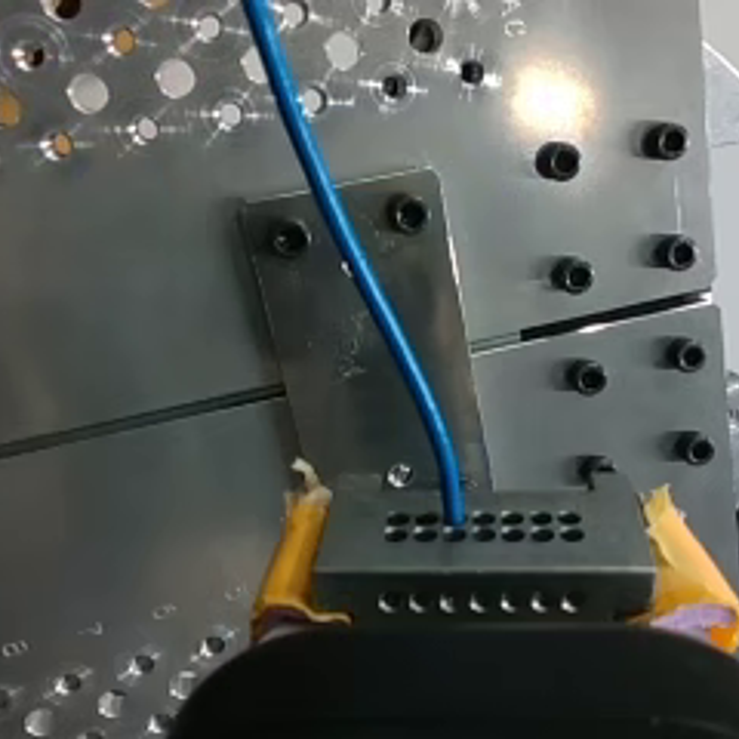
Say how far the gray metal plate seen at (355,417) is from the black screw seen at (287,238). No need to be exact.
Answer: 2 inches
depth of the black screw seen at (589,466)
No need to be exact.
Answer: 11 inches
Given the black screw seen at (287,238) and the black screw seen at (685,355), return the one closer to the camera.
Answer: The black screw seen at (287,238)
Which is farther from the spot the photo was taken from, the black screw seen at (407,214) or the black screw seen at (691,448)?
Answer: The black screw seen at (691,448)
